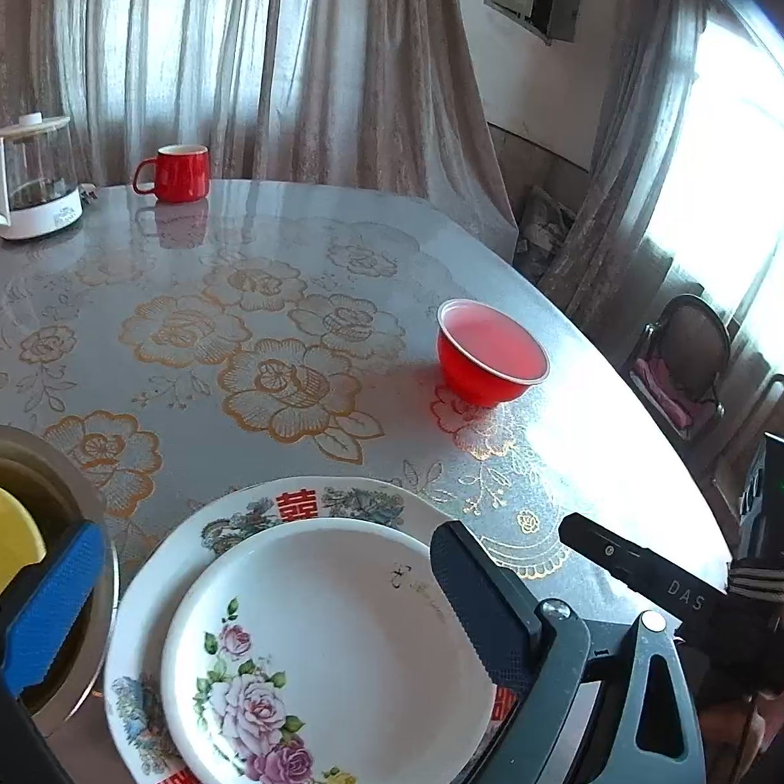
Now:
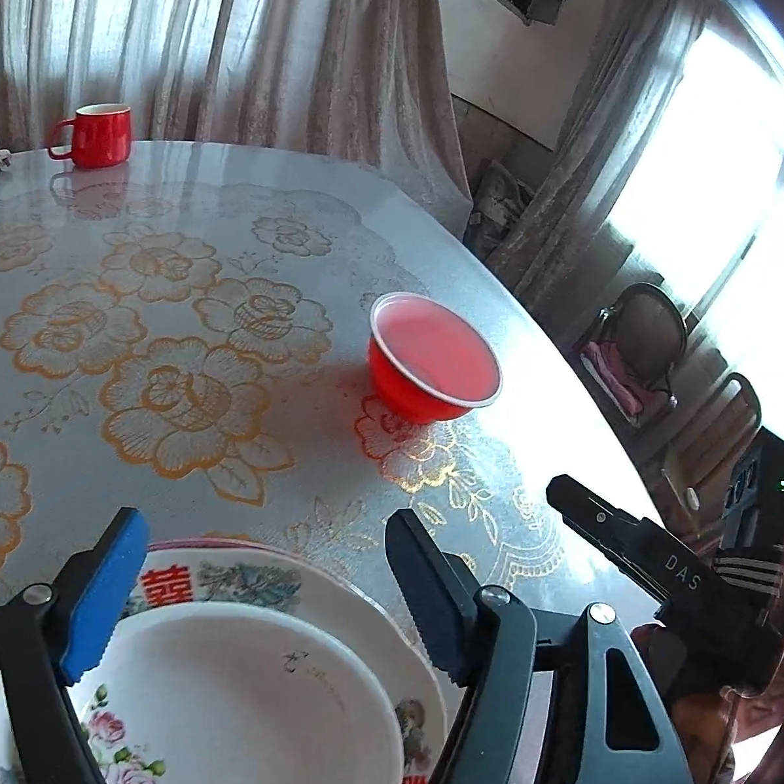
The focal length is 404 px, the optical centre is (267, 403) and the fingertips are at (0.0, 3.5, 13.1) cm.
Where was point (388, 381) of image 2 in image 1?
[456, 367]
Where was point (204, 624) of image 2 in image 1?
[327, 537]
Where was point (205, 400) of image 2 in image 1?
[308, 385]
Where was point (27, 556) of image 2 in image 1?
[158, 503]
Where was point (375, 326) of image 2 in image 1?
[442, 323]
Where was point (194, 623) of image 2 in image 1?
[319, 536]
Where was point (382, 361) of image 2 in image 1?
[450, 350]
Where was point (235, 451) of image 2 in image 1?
[336, 423]
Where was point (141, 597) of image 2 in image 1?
[275, 516]
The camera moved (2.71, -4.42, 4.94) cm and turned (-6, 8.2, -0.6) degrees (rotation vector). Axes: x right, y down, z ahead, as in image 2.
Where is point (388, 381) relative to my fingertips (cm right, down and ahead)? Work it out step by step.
In image 1: (456, 367)
Lens distortion: large, but it mostly cancels out here
With the camera's turn undone = (456, 367) rotated by (6, -8.2, 0.6) degrees = (392, 328)
Parallax in y = 328 - 381 = -53 px
Pixels from centre = 328 - 403 = -75 px
Depth = (focal length × move down - pixels from centre × move ahead) / parallax = (404 × (-4.42) - (-75) × 4.94) / (-53) = (-1785.68 - (-370.5)) / (-53) = -1415.18 / (-53) = 26.7 cm
Right of the camera ≈ 8.3 cm
Down from the camera ≈ -1.6 cm
Offset = (right, down, depth) - fingertips = (8.3, -1.6, 26.7) - (0.0, 3.5, 13.1) = (8.3, -5.1, 13.6) cm
Is that point where the fingertips would close? no
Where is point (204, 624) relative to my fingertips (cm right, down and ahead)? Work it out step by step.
In image 1: (327, 537)
Lens distortion: too large to triangulate
Depth ≈ 14.4 cm
Right of the camera ≈ -2.5 cm
Down from the camera ≈ 8.9 cm
Offset = (right, down, depth) - fingertips = (-2.5, 8.9, 14.4) - (0.0, 3.5, 13.1) = (-2.5, 5.4, 1.3) cm
Is that point where the fingertips would close? no
